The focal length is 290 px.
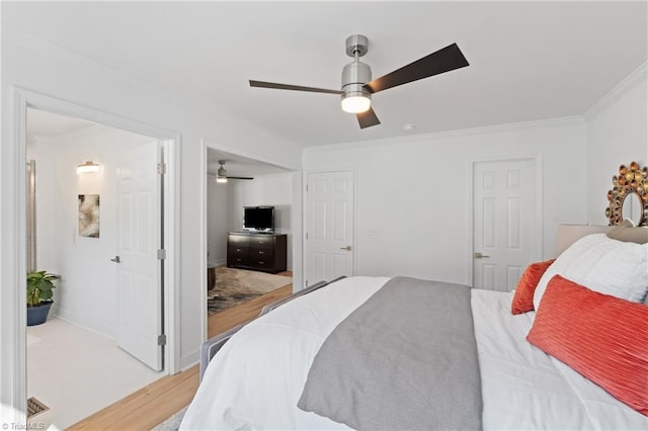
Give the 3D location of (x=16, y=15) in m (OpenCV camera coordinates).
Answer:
(-1.61, -1.05, 1.55)

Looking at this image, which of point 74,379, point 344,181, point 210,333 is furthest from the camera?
point 344,181

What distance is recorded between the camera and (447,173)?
3703 millimetres

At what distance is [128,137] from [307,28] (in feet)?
8.07

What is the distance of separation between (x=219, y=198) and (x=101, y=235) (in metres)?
4.27

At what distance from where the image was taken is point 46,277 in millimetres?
3672

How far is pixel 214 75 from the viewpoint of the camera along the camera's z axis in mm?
2207

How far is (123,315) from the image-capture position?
9.70ft

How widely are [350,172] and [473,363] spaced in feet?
11.0

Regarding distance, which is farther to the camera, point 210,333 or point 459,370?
point 210,333

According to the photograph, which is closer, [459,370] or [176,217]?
[459,370]

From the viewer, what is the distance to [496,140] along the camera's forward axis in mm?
3449

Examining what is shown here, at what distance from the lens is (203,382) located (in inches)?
58.0

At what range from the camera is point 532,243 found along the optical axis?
132 inches

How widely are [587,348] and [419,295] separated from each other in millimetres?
1065

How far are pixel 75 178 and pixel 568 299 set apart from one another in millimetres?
4915

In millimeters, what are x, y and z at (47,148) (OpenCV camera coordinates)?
(-3623, -881, 3859)

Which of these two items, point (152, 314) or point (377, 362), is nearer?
point (377, 362)

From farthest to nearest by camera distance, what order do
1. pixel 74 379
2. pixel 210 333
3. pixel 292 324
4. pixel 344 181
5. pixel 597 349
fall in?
pixel 344 181
pixel 210 333
pixel 74 379
pixel 292 324
pixel 597 349

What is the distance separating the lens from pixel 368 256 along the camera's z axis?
418 centimetres

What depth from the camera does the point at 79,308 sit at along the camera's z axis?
3598 millimetres

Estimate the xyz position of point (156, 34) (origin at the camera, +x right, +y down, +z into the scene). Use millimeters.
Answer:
(-969, -1045, 1705)

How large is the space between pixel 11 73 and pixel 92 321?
2.85 metres
